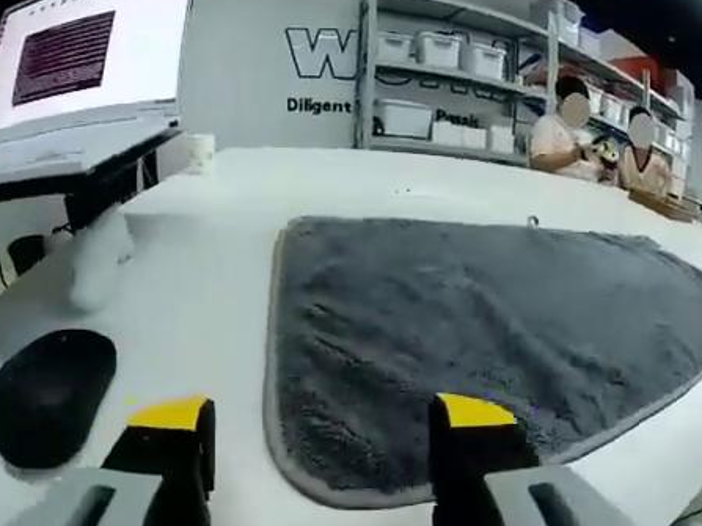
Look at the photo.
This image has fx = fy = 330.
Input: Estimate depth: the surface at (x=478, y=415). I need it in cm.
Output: 9.2 cm
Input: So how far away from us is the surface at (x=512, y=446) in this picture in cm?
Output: 7.4 cm
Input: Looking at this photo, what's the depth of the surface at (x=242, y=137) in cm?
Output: 231.2 cm
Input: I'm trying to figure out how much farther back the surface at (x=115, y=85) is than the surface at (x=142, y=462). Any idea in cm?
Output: 20.3 cm
